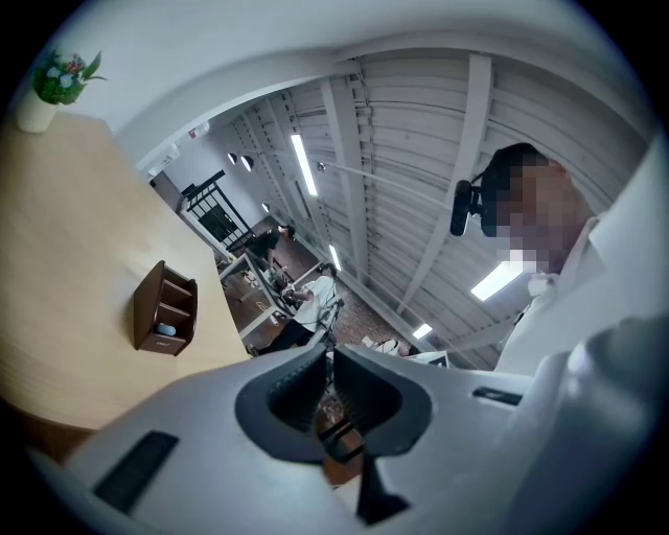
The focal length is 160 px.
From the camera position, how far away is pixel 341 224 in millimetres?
4331

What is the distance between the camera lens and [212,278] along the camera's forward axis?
2.248 ft

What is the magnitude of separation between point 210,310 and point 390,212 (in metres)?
2.765

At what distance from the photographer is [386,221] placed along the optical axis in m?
2.802

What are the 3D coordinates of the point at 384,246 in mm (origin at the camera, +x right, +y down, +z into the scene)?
(1129, -480, 3400)

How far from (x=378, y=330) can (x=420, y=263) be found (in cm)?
300.8

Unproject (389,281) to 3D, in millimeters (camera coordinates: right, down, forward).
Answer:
(1583, 402, 4309)

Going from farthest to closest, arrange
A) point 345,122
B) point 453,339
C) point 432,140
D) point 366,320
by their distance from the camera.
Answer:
point 366,320 → point 453,339 → point 345,122 → point 432,140

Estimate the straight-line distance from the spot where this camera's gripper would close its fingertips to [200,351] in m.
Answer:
0.465

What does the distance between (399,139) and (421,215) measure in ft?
3.585

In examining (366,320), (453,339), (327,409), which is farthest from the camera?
(366,320)

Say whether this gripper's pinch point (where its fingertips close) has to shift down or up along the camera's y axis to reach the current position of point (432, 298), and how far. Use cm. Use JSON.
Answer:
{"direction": "down", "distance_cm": 64.1}

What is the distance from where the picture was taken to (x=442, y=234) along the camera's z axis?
5.442ft

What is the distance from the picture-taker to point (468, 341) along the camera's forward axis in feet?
8.554

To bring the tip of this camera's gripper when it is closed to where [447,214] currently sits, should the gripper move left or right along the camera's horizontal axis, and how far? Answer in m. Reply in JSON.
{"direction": "right", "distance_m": 1.227}

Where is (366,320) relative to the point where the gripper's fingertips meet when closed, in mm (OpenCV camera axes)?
(1026, 1618, 4654)

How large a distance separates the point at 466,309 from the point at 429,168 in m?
2.620

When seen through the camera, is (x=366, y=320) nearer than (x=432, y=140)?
No

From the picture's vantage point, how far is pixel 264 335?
2460mm

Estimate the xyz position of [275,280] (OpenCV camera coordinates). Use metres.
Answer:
(-0.789, 0.178, 2.054)

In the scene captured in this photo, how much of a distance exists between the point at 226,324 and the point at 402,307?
4.409 metres

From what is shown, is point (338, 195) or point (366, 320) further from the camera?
point (366, 320)

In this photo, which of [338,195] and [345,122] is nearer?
[345,122]

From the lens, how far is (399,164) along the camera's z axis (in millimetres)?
1771

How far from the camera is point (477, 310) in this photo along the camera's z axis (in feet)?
7.276

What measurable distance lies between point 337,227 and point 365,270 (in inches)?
61.85

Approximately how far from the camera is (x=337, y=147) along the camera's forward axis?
74.82 inches
